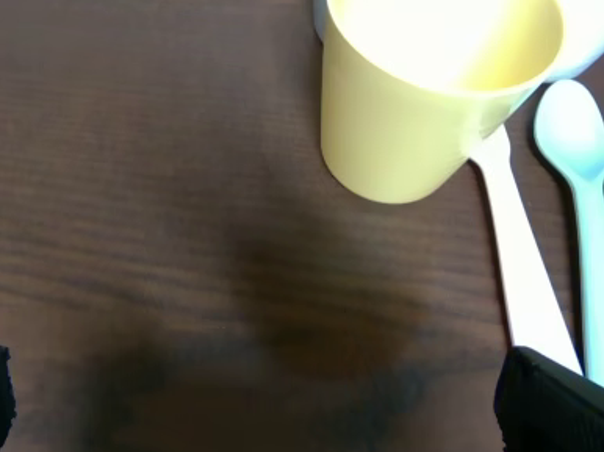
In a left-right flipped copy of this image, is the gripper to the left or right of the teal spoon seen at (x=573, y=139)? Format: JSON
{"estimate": "right"}
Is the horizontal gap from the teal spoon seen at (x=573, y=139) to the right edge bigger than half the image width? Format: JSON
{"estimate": "no"}
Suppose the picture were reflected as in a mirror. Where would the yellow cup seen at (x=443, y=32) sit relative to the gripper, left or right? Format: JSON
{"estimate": "left"}
